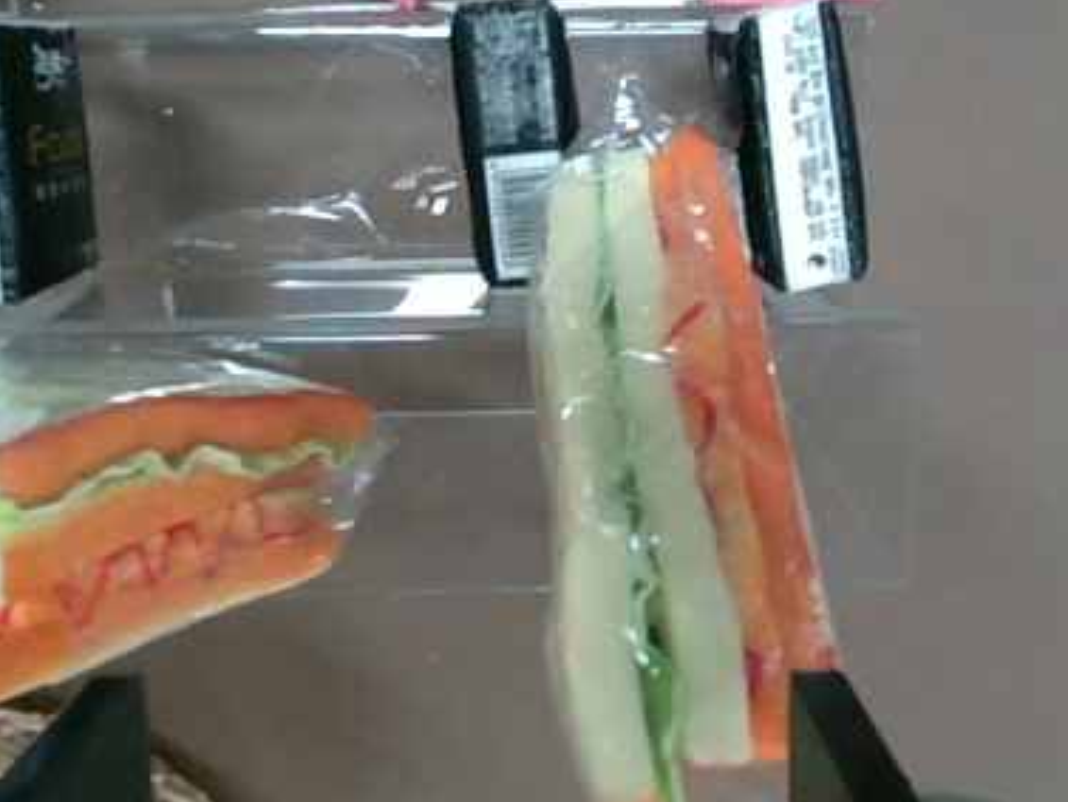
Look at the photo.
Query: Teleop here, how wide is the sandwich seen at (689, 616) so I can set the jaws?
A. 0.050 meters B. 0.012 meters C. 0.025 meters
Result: A. 0.050 meters
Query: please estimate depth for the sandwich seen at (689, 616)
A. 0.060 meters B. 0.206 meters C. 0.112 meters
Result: B. 0.206 meters
